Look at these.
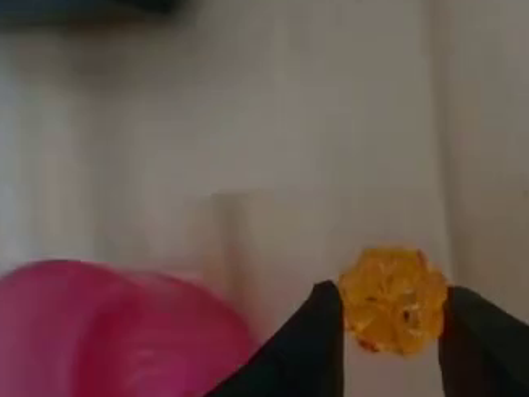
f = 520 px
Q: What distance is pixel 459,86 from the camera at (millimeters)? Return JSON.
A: {"value_mm": 157}
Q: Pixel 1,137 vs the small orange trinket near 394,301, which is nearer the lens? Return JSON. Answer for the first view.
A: {"value": "small orange trinket near 394,301"}
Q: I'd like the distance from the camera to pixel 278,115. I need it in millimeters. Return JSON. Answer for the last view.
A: {"value_mm": 186}
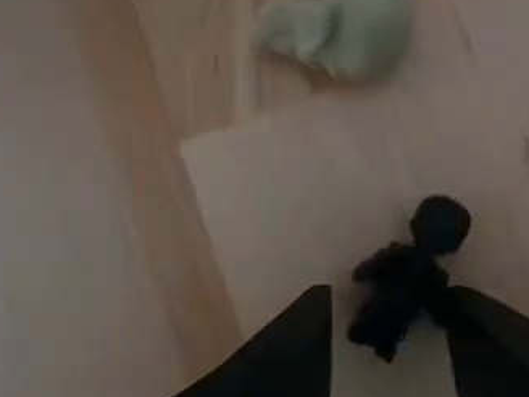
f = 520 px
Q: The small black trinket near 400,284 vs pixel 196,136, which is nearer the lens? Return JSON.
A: {"value": "small black trinket near 400,284"}
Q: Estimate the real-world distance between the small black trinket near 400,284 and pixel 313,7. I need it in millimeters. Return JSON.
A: {"value_mm": 60}
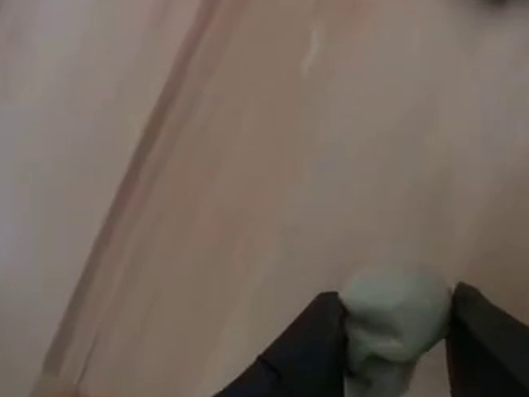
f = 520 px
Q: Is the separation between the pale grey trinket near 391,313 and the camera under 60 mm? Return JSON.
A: {"value": false}
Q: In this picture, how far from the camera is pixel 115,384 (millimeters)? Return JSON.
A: {"value_mm": 154}
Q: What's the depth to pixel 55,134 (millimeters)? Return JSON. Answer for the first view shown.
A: {"value_mm": 233}
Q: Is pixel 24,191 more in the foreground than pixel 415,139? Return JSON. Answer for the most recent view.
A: {"value": false}
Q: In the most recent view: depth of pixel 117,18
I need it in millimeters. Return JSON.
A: {"value_mm": 158}
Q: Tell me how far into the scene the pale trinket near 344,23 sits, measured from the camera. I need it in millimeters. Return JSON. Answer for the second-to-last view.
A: {"value_mm": 105}
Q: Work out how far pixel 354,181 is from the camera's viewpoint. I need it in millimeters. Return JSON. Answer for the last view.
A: {"value_mm": 128}
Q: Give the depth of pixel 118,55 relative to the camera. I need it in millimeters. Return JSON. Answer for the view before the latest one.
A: {"value_mm": 130}
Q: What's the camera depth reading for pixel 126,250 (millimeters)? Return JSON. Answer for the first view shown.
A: {"value_mm": 215}
